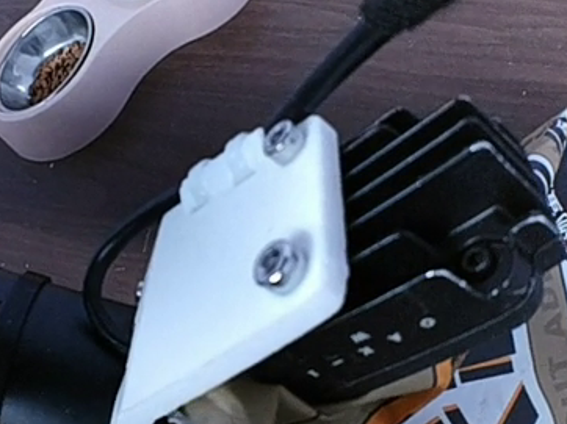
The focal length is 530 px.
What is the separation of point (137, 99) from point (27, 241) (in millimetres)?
157

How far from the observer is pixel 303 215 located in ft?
0.232

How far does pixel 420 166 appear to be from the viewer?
0.221 feet

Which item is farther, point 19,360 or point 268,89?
point 268,89

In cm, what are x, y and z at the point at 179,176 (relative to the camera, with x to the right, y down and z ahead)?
(-8.0, -2.8, 40.5)

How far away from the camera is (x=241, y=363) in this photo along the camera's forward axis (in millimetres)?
70

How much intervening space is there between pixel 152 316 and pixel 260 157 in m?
0.032

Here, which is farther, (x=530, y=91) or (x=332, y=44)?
(x=332, y=44)

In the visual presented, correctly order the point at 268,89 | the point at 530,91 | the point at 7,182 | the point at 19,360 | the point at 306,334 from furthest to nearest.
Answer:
1. the point at 7,182
2. the point at 268,89
3. the point at 530,91
4. the point at 19,360
5. the point at 306,334

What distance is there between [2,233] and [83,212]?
89mm

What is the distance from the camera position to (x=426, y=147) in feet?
0.216

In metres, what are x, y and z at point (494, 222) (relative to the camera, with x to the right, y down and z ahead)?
(0.026, 0.001, 0.063)

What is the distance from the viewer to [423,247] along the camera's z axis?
62mm

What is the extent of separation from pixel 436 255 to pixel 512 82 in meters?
0.357

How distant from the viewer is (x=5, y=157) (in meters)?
0.460

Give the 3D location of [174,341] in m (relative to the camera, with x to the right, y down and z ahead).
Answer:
(-0.016, 0.020, 0.079)

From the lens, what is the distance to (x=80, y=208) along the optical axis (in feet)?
1.361

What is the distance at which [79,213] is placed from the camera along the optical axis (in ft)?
1.357

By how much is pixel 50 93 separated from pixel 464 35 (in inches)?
14.16

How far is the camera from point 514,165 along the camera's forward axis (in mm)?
63

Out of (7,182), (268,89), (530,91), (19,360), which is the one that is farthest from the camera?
(7,182)

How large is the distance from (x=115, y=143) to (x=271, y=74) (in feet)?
0.472

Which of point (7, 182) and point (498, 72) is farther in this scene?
point (7, 182)
